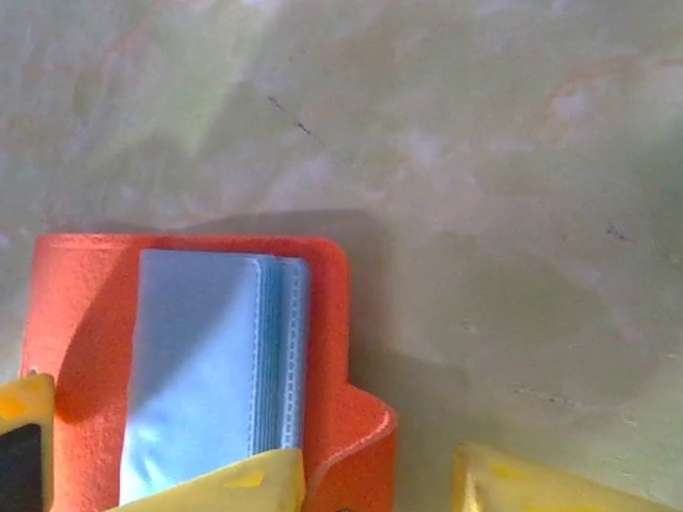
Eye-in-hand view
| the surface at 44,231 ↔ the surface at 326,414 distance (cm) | 14.3 |
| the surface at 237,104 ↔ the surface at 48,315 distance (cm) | 9.9 |
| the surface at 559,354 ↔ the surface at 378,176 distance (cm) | 5.5 |
